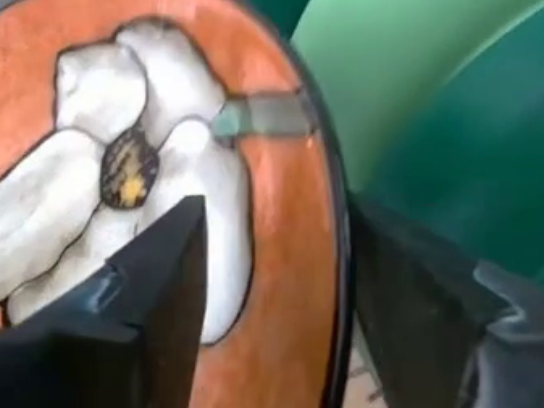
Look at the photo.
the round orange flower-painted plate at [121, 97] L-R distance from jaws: left: 4.2 centimetres
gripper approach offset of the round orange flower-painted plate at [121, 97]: 5.5 centimetres
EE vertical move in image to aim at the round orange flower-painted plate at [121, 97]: up
